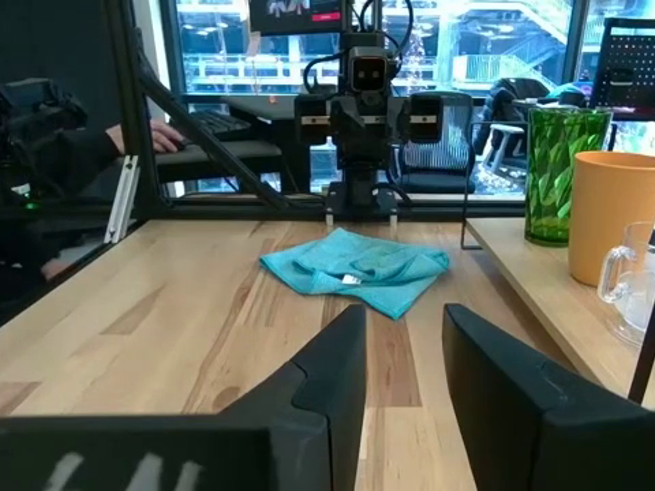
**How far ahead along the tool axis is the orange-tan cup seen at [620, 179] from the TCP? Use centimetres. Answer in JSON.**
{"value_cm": 29.2}

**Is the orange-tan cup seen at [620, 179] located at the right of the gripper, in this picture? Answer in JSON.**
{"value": true}

